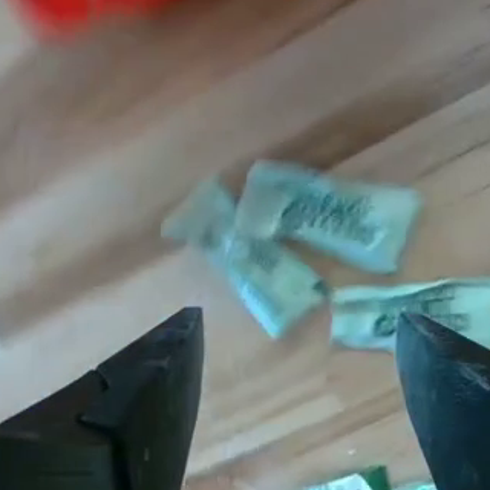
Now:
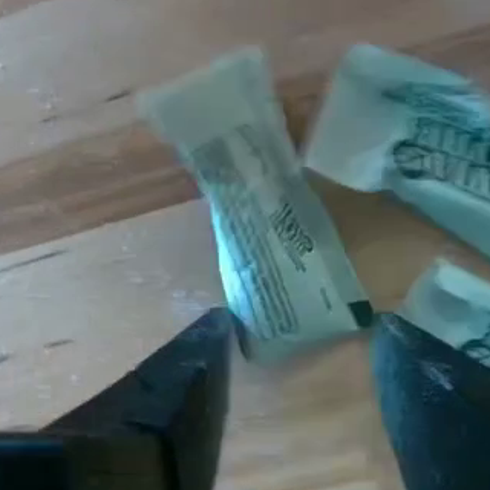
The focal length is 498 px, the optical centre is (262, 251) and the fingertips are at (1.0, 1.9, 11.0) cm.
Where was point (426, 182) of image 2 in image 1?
[302, 229]
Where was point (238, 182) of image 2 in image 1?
[222, 245]
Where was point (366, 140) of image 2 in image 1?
[269, 212]
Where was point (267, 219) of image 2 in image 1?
[244, 258]
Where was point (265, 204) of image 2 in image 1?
[239, 251]
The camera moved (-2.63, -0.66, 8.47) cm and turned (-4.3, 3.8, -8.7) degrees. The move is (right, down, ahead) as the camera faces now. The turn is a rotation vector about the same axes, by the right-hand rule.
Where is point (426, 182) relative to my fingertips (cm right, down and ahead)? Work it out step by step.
Same point in image 1: (302, 229)
Lens distortion: small
Without the rotation = (302, 229) rotated by (4.3, -3.8, 8.7) degrees = (275, 195)
Parallax in x = 275 - 426 = -151 px
Pixels from centre = 275 - 262 = 13 px
Depth = (focal length × move right - pixels from centre × move ahead) / parallax = (498 × (-2.63) - 13 × 8.47) / (-151) = (-1309.74 - 110.11) / (-151) = -1419.85 / (-151) = 9.4 cm
Right of the camera = (x - centre x) × depth / focal length = (426 - 262) × 9.4 / 498 = 3.1 cm
Down from the camera = (y - centre y) × depth / focal length = (182 - 251) × 9.4 / 498 = -1.3 cm
From the fingertips = (right, down, depth) - fingertips = (3.1, -1.3, 9.4) - (1.0, 1.9, 11.0) = (2.1, -3.2, -1.6) cm
If I closed now, would that point be between the fingertips? no
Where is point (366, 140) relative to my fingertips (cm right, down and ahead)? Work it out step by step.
Same point in image 1: (269, 212)
Lens distortion: small
Without the rotation = (269, 212) rotated by (4.3, -3.8, 8.7) degrees = (245, 173)
Parallax in x = 245 - 366 = -121 px
Pixels from centre = 245 - 262 = -17 px
Depth = (focal length × move right - pixels from centre × move ahead) / parallax = (498 × (-2.63) - (-17) × 8.47) / (-121) = (-1309.74 - (-143.99)) / (-121) = -1165.75 / (-121) = 9.6 cm
Right of the camera = (x - centre x) × depth / focal length = (366 - 262) × 9.6 / 498 = 2.0 cm
Down from the camera = (y - centre y) × depth / focal length = (140 - 251) × 9.6 / 498 = -2.1 cm
From the fingertips = (right, down, depth) - fingertips = (2.0, -2.1, 9.6) - (1.0, 1.9, 11.0) = (1.0, -4.0, -1.4) cm
If I closed now, would that point be between the fingertips? no
